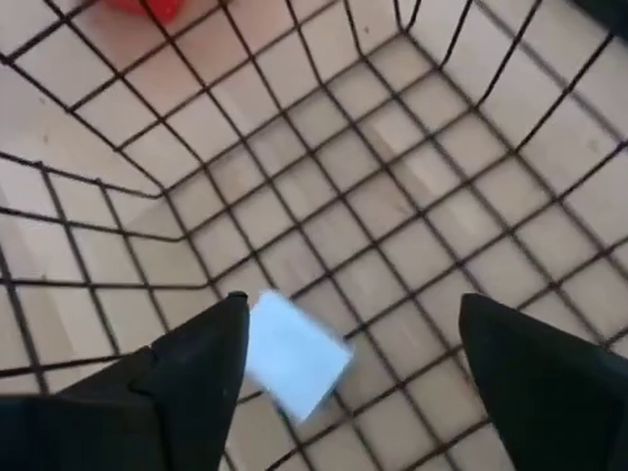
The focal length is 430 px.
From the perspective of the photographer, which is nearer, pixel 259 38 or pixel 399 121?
pixel 399 121

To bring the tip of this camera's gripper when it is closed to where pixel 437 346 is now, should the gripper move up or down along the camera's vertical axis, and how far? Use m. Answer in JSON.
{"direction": "down", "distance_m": 0.028}

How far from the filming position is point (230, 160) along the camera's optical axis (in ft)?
0.738

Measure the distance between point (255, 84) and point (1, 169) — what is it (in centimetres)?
16.6

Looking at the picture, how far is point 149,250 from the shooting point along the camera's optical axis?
22.0 cm

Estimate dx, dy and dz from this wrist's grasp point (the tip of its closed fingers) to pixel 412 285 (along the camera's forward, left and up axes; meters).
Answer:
(0.081, -0.034, -0.004)

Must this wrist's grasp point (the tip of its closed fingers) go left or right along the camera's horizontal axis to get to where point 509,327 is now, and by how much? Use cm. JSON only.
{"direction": "right", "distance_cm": 2.9}

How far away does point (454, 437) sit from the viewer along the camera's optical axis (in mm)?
170

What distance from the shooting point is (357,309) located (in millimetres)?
192

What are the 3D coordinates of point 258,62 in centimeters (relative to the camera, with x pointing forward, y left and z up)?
(23.7, 3.1, 9.7)

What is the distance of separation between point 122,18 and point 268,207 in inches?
6.60

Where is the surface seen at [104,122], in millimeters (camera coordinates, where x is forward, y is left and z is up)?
(250, 124, 67)

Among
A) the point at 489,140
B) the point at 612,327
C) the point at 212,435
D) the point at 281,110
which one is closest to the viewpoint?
the point at 212,435

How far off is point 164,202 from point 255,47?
0.334ft

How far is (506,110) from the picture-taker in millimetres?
201

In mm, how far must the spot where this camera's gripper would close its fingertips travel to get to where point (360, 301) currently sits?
85

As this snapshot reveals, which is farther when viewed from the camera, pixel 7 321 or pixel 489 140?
pixel 7 321

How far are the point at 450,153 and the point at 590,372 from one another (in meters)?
0.151

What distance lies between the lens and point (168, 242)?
0.219m

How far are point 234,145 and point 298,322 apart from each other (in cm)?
10.4

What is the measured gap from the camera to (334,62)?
22.8 cm

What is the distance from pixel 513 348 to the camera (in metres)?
0.082

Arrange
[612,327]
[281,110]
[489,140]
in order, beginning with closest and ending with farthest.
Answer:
1. [612,327]
2. [489,140]
3. [281,110]

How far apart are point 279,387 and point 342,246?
6.9 cm

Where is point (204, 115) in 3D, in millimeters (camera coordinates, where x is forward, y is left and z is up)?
(235, 61, 66)

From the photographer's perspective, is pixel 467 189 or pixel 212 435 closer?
pixel 212 435

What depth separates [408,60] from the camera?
0.718ft
